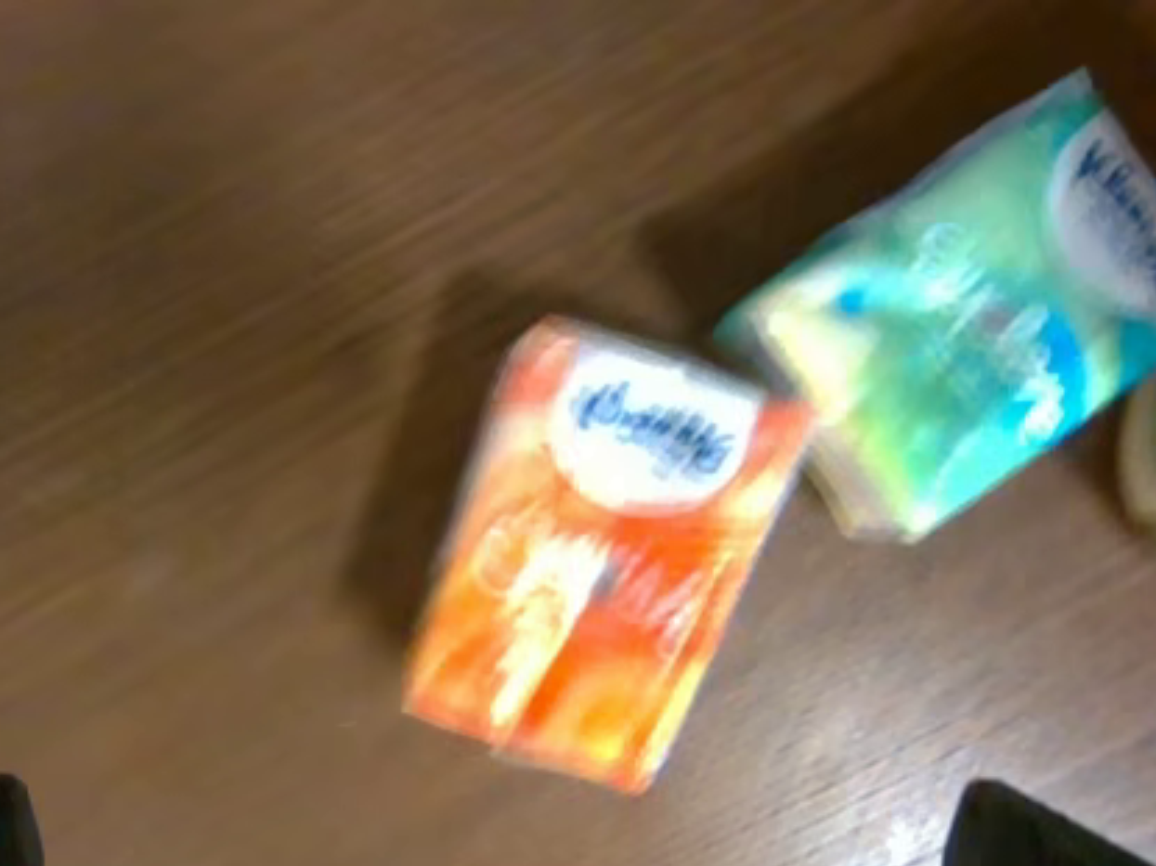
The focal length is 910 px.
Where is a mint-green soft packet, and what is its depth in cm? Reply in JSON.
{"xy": [981, 307], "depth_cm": 15.6}
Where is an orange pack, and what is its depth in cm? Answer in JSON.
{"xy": [630, 483], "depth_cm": 15.9}
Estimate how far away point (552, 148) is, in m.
0.183
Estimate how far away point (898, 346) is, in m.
0.157
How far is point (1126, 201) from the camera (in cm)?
15.6
